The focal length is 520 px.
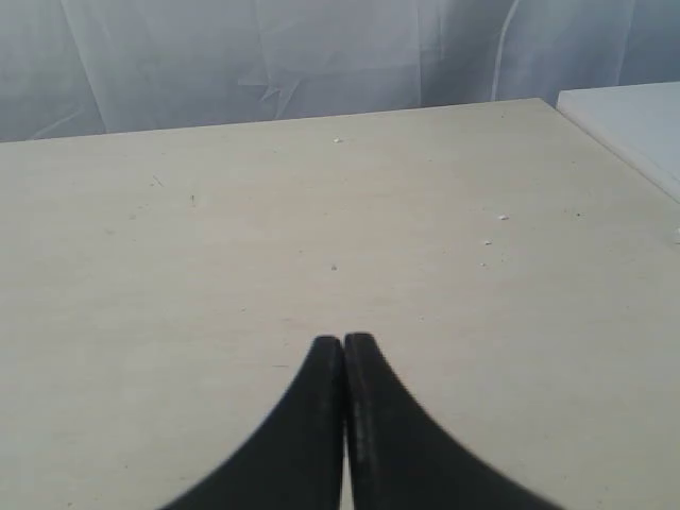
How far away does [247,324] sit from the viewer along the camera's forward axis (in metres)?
0.37

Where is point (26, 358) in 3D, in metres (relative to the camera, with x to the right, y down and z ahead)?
(-0.211, 0.085, 0.357)

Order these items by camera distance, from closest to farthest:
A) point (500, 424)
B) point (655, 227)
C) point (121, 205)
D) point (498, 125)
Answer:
point (500, 424), point (655, 227), point (121, 205), point (498, 125)

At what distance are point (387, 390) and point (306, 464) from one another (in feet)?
0.08

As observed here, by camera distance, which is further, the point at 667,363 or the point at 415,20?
the point at 415,20

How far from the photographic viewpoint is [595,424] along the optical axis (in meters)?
0.30

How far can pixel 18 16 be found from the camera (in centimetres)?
68.9

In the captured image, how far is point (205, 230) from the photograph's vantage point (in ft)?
1.56

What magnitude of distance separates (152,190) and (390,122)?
0.30 metres

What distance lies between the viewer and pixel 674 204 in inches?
18.90

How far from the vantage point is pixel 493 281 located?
403 mm

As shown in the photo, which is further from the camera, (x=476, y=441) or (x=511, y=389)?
(x=511, y=389)

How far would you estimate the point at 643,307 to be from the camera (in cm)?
37.4

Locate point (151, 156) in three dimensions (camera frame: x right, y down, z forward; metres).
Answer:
(-0.212, -0.086, 0.597)

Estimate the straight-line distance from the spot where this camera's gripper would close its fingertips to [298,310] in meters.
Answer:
0.27

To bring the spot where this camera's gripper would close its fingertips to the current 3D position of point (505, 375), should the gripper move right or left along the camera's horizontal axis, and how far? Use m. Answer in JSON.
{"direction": "right", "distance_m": 0.103}

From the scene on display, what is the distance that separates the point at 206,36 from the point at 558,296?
573 mm

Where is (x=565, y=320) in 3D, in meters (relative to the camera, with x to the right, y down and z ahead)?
(0.158, 0.061, 0.366)

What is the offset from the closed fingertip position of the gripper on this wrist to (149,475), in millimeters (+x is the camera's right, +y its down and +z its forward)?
(-103, 97, 165)

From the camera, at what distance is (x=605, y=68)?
81.2 cm

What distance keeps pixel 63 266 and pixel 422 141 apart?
0.39 m

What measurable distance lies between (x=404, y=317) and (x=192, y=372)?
0.15 m

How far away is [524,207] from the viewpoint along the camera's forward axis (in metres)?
0.48

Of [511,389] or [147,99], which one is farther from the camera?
[147,99]

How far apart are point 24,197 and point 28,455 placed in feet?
1.05

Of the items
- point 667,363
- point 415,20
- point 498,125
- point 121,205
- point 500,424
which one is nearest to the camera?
point 500,424

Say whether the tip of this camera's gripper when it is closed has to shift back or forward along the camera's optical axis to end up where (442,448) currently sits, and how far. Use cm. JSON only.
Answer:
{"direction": "back", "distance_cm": 4.8}
